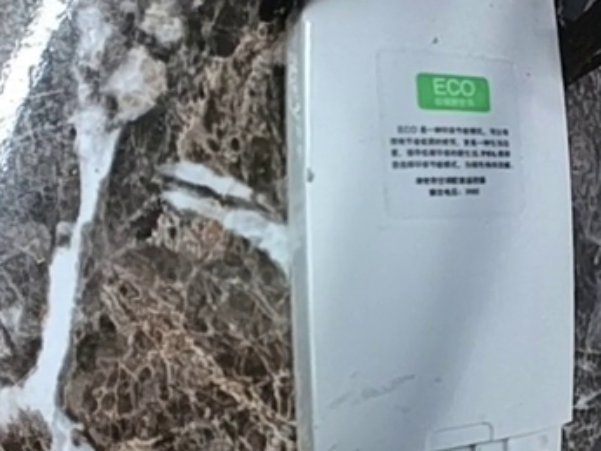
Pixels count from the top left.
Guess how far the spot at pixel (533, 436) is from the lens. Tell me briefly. About 11 cm.
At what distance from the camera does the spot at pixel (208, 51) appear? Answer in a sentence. It's roughly 11 cm from the lens.
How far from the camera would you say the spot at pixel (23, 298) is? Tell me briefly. Around 10 cm.
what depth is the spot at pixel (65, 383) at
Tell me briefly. About 10 cm.
